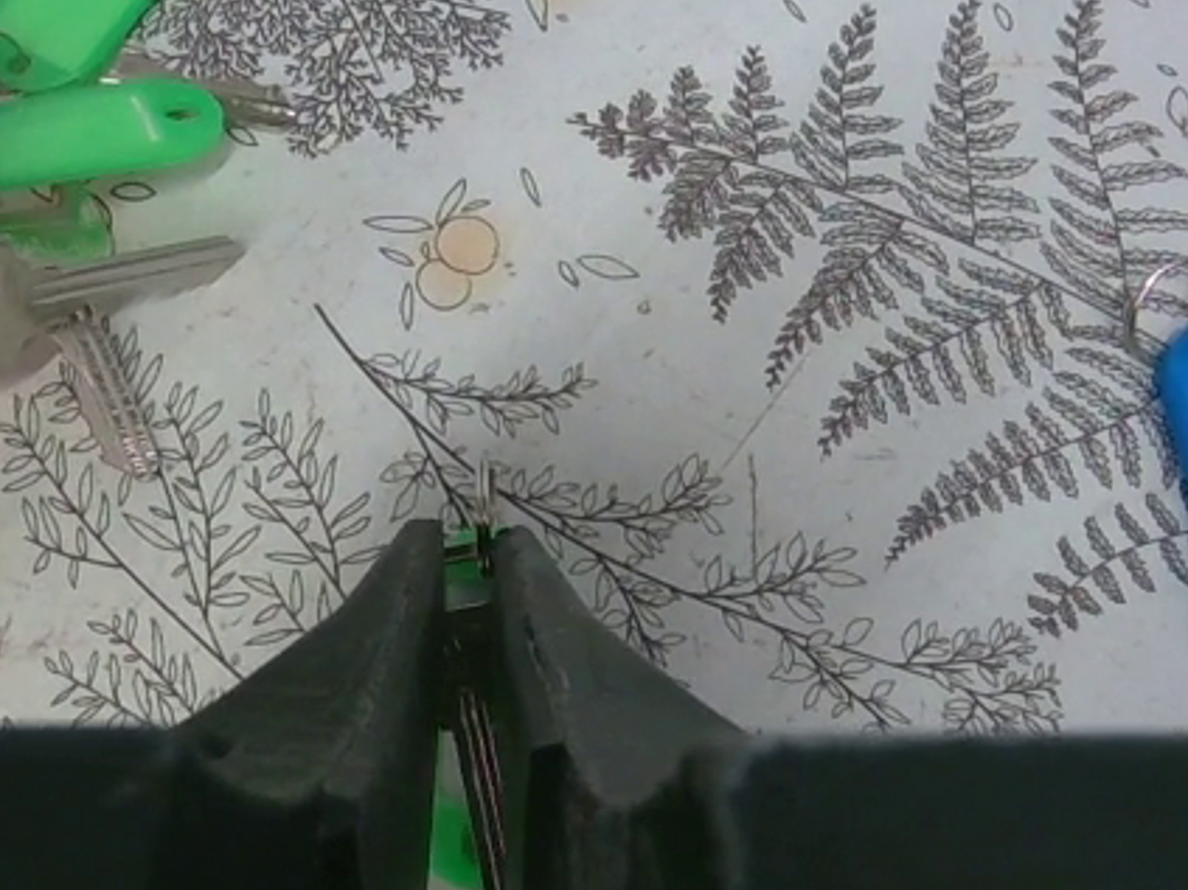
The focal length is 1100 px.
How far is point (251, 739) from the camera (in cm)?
7.8
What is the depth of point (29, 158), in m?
0.166
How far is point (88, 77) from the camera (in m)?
0.177
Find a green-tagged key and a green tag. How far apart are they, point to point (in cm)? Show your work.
Green-tagged key: at (71, 136), depth ≈ 16.7 cm
Green tag: at (71, 4), depth ≈ 17.8 cm
Difference in the image plane ≈ 2.4 cm
Depth difference = 17.8 - 16.7 = 1.1 cm
Straight-line distance = √(difference in the image plane² + depth difference²) = √(2.4² + 1.1²) = 2.6 cm
